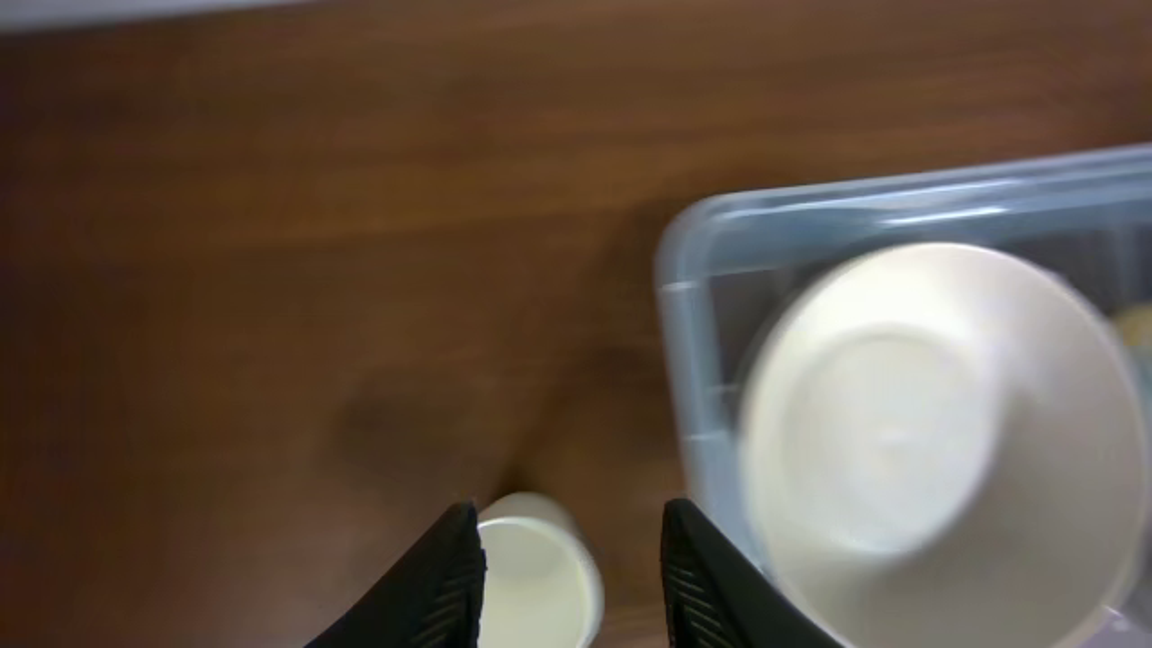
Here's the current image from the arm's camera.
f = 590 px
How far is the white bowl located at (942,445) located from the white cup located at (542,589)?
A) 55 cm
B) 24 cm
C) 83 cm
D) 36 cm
B
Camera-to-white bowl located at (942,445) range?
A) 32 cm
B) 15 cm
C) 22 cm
A
